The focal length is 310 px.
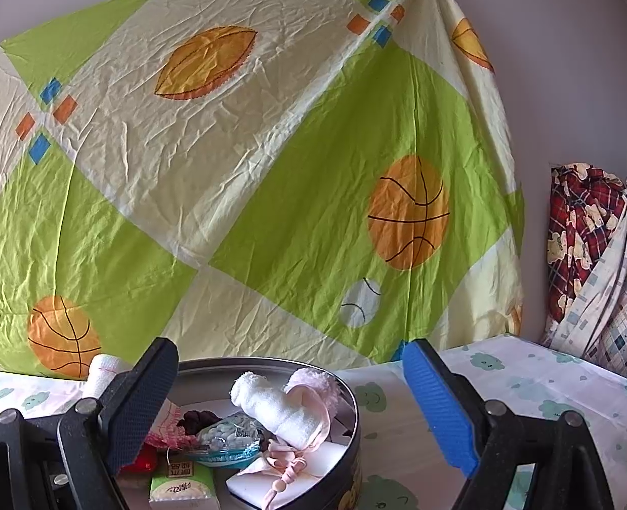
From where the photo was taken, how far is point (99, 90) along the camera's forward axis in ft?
1.079

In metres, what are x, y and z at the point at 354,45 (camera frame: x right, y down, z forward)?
(0.070, -0.321, 0.398)

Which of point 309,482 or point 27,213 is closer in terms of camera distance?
point 309,482

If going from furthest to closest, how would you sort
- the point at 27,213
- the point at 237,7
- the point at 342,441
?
1. the point at 237,7
2. the point at 27,213
3. the point at 342,441

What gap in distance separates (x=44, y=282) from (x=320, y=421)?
1.388 ft

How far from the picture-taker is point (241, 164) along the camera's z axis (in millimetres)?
383

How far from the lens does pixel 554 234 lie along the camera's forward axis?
0.481m

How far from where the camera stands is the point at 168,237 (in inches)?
14.56

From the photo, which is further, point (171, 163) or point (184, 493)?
point (171, 163)

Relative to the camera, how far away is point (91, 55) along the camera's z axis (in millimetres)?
319

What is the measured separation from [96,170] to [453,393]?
452 millimetres

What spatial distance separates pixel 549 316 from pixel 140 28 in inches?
35.92

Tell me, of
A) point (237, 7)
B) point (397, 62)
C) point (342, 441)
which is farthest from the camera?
point (397, 62)

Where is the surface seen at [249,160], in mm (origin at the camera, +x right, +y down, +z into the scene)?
(-82, -123, 384)

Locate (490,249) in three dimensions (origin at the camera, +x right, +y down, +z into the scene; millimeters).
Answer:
(279, -9, 432)

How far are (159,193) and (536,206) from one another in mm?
649

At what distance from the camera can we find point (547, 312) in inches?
19.90

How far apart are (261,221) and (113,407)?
34.8cm

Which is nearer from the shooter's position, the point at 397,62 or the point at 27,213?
the point at 27,213

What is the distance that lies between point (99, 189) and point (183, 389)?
287 millimetres

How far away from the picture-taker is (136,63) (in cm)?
33.8

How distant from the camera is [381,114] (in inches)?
16.71

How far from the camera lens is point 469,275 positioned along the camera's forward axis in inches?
17.91
